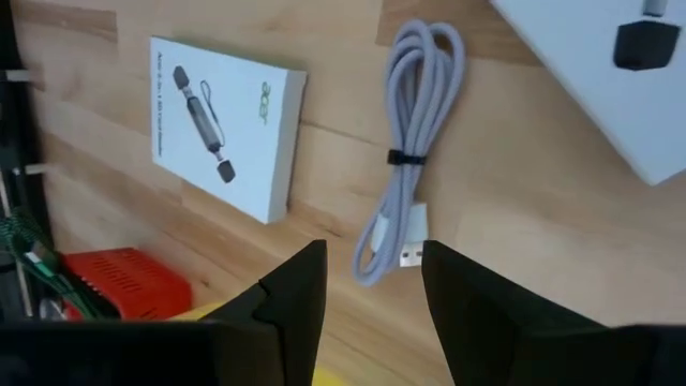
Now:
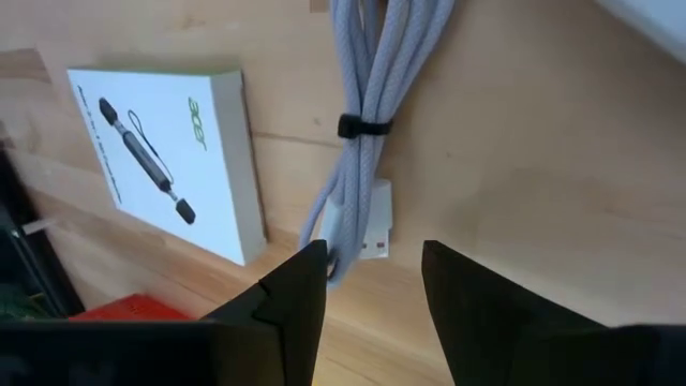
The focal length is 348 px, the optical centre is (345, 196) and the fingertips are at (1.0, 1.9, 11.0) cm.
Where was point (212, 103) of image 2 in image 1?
[283, 90]
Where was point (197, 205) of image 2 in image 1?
[239, 168]
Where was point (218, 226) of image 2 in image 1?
[252, 187]
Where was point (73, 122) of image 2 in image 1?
[128, 80]
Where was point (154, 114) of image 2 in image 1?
[227, 88]
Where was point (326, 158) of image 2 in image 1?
[358, 150]
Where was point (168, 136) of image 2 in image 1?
[233, 108]
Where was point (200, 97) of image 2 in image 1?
[275, 83]
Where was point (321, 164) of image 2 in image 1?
[352, 154]
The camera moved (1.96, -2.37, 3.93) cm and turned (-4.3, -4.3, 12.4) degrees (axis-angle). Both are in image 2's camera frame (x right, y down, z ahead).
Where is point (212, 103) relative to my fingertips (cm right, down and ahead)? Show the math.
Match in image 1: (283, 90)
Lens distortion: small
Without the rotation = (283, 90) rotated by (4.3, 4.3, -12.4) degrees = (284, 76)
Parallax in x = 284 - 212 = 72 px
Pixels from centre = 284 - 345 = -61 px
Depth = (focal length * move right - pixels from centre * move ahead) / parallax = (348 * 1.96 - (-61) * 3.93) / 72 = (682.08 - (-239.73)) / 72 = 921.81 / 72 = 12.8 cm
Right of the camera = (x - centre x) * depth / focal length = (212 - 345) * 12.8 / 348 = -4.9 cm
Down from the camera = (y - centre y) * depth / focal length = (103 - 196) * 12.8 / 348 = -3.4 cm
Offset = (right, down, depth) - fingertips = (-4.9, -3.4, 12.8) - (1.0, 1.9, 11.0) = (-5.9, -5.3, 1.8) cm
Is that point where the fingertips would close? no
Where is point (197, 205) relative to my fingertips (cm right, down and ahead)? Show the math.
Match in image 1: (239, 168)
Lens distortion: small
Without the rotation = (239, 168) rotated by (4.3, 4.3, -12.4) degrees = (260, 163)
Parallax in x = 260 - 197 = 63 px
Pixels from centre = 260 - 345 = -85 px
Depth = (focal length * move right - pixels from centre * move ahead) / parallax = (348 * 1.96 - (-85) * 3.93) / 63 = (682.08 - (-334.05)) / 63 = 1016.13 / 63 = 16.1 cm
Right of the camera = (x - centre x) * depth / focal length = (197 - 345) * 16.1 / 348 = -6.8 cm
Down from the camera = (y - centre y) * depth / focal length = (205 - 196) * 16.1 / 348 = 0.4 cm
Offset = (right, down, depth) - fingertips = (-6.8, 0.4, 16.1) - (1.0, 1.9, 11.0) = (-7.8, -1.5, 5.1) cm
Is that point where the fingertips would close? no
